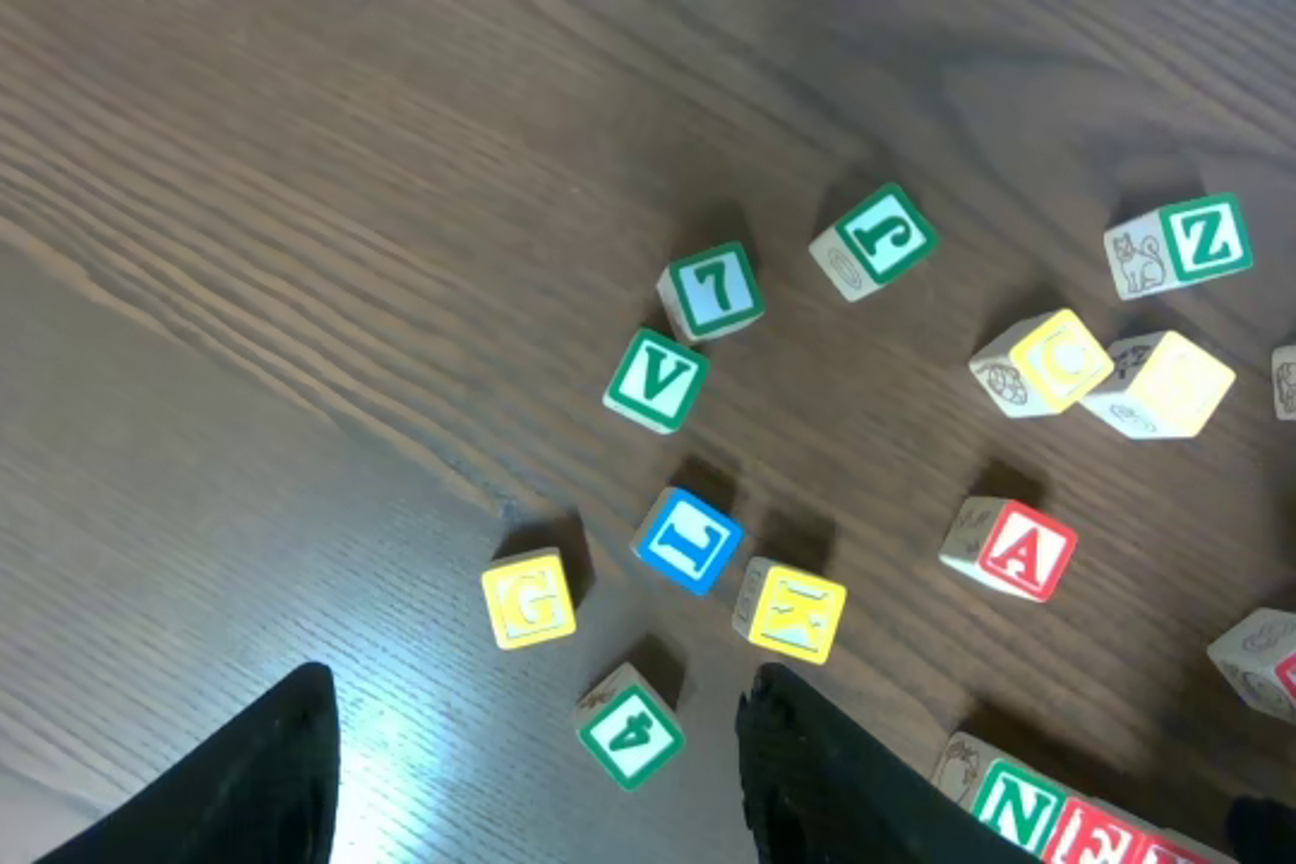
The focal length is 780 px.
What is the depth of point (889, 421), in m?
0.32
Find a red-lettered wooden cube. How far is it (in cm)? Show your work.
Pixel: (1011, 548)
Edges: (990, 586), (1028, 509)
Size in the image = √((1028 − 990)² + (586 − 509)²) = 86 px
Actual size ≈ 3.2 cm
Depth = focal length × actual size / size in the image = 780 × 3.2 / 86 = 29.0 cm
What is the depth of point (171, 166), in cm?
33.2
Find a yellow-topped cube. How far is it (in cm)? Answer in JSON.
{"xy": [1038, 370], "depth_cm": 28.9}
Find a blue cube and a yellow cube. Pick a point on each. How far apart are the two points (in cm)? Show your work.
Blue cube: pixel (685, 543), depth ≈ 29.0 cm
Yellow cube: pixel (531, 608), depth ≈ 29.0 cm
Offset in the image plane ≈ 6.2 cm
Depth offset = 29.0 − 29.0 = 0.0 cm
Distance = √(offset in the image plane² + depth offset²) = √(6.2² + 0.0²) = 6.2 cm
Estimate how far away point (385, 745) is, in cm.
32.0
